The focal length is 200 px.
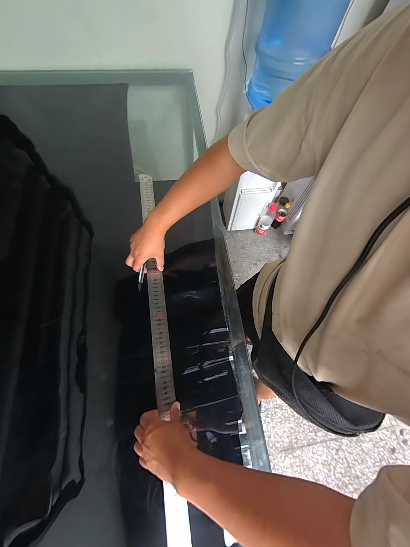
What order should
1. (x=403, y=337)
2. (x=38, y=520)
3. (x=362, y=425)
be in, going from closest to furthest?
(x=403, y=337), (x=362, y=425), (x=38, y=520)

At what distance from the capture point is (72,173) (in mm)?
1118

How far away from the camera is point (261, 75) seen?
73.2 cm

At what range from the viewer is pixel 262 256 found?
56.89 inches

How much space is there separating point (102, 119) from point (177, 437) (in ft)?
3.98

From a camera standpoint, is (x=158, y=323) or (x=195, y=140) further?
(x=195, y=140)

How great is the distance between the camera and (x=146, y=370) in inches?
36.16

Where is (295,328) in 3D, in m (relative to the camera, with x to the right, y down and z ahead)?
(0.163, 0.099, 0.352)

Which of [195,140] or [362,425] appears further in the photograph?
[195,140]

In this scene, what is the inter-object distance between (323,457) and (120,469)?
1034 millimetres

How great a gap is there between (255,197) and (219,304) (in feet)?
2.18

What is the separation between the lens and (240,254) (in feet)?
4.78

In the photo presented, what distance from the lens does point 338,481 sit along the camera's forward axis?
1.02m

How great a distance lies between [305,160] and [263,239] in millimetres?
1264

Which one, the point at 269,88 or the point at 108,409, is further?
the point at 108,409

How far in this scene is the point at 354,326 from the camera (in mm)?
256

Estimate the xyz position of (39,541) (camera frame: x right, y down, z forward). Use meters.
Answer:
(-0.561, 0.905, 0.661)

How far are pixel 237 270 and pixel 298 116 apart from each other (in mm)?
1183

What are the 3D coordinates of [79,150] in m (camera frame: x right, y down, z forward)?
(-0.659, -0.647, 1.029)

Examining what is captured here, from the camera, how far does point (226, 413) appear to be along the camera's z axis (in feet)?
3.17

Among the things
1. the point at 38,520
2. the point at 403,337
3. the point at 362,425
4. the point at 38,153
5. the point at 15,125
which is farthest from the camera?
the point at 38,153

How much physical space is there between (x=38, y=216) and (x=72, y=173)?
327 mm

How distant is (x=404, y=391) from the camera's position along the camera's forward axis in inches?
7.89
